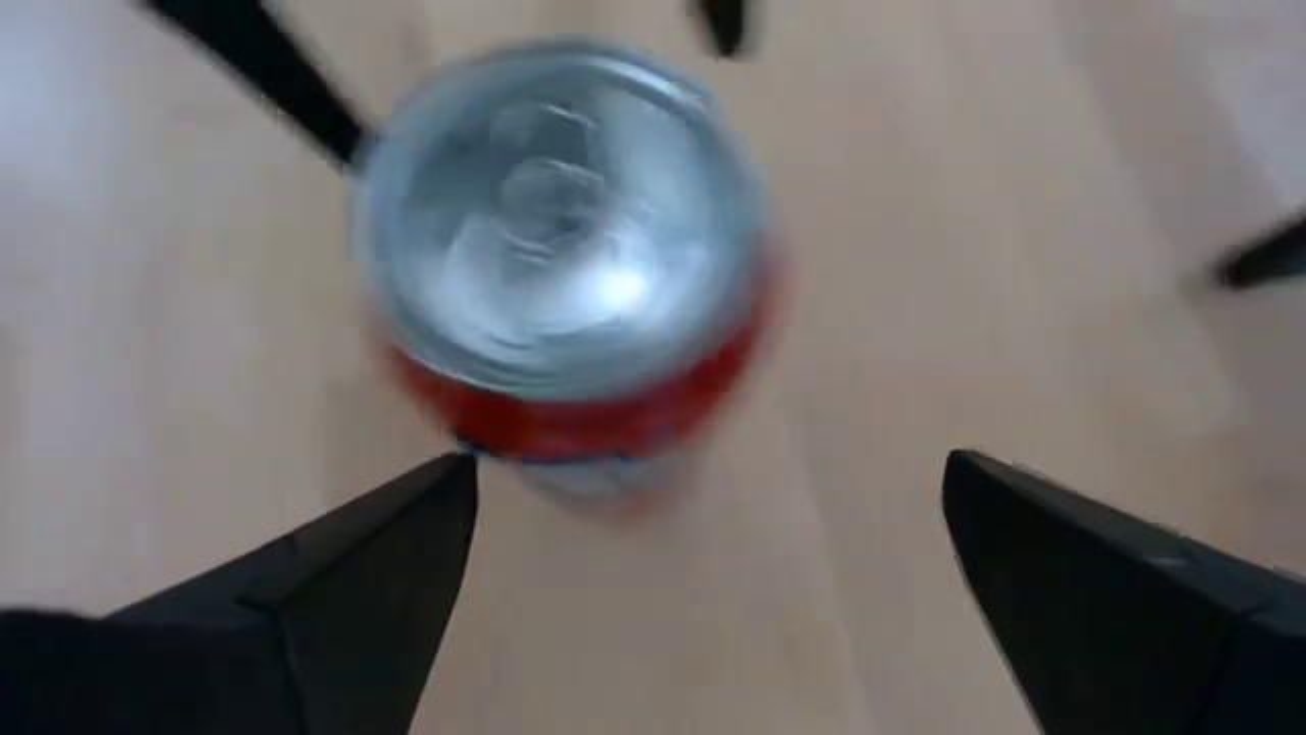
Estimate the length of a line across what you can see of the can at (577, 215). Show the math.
Actual size ≈ 6.2 cm
Edges: (465, 442), (654, 62)
Size in pixels = √((654 − 465)² + (442 − 62)²) = 424 px
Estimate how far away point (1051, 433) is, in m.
0.20
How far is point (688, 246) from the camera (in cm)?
8.9
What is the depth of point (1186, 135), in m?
0.24
